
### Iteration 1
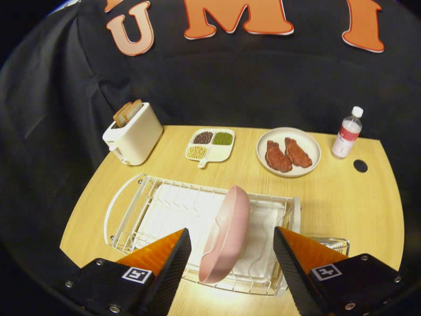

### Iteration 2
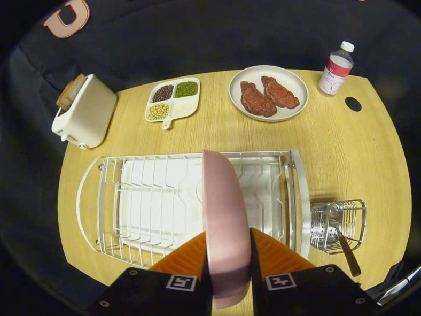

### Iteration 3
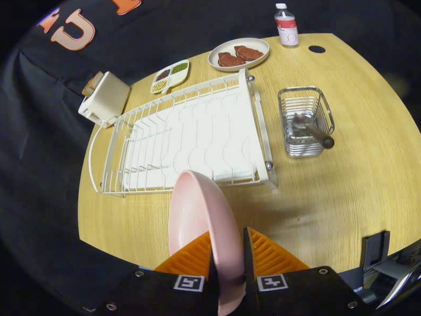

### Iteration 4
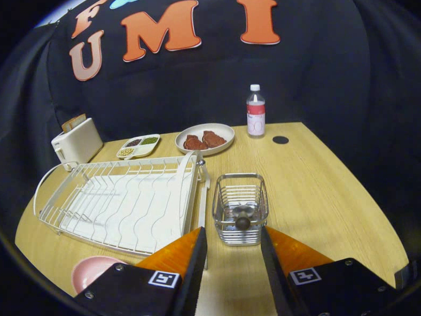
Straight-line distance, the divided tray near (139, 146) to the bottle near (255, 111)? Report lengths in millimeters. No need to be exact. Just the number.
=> 413
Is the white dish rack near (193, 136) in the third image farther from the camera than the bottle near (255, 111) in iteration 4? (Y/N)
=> N
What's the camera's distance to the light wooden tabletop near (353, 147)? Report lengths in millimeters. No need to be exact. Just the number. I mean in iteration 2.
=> 301
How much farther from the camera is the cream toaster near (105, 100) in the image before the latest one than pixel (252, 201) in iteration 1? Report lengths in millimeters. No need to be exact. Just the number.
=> 108
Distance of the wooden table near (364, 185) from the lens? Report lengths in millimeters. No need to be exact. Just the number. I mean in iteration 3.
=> 205
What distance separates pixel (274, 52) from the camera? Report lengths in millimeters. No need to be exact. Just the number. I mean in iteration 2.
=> 403
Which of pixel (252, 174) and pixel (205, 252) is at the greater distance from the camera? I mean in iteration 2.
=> pixel (252, 174)
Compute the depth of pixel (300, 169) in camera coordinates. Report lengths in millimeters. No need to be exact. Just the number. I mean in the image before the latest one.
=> 269
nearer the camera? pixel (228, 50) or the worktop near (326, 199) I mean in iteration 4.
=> worktop near (326, 199)
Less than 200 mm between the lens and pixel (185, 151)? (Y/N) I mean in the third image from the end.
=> N
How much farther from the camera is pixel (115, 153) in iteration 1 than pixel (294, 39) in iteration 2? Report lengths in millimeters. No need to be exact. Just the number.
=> 192
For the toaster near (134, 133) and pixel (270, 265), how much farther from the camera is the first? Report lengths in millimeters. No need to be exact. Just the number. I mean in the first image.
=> 242
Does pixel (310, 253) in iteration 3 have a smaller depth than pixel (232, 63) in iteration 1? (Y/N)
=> Y
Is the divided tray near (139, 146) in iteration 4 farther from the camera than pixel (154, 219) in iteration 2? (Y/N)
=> Y
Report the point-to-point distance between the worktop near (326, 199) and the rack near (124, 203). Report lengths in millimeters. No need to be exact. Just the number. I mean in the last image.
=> 426
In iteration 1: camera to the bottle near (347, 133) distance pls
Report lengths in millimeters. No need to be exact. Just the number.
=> 357
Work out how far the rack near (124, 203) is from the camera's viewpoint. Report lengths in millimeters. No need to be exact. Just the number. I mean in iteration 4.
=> 348
